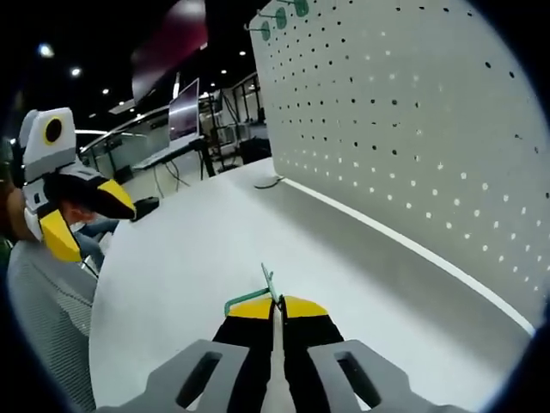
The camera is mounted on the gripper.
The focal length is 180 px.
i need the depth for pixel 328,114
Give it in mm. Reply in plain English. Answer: Looks like 201 mm.
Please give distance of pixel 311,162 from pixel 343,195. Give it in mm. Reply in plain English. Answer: It's about 75 mm.
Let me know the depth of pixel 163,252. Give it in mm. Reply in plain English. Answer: Its depth is about 234 mm.
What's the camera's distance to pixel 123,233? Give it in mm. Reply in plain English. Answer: It's about 308 mm away.
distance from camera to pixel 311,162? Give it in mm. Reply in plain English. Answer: Roughly 275 mm.
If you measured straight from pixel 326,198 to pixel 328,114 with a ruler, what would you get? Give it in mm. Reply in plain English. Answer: About 136 mm, straight-line.
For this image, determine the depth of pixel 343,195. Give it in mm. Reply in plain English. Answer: I'd estimate 243 mm.
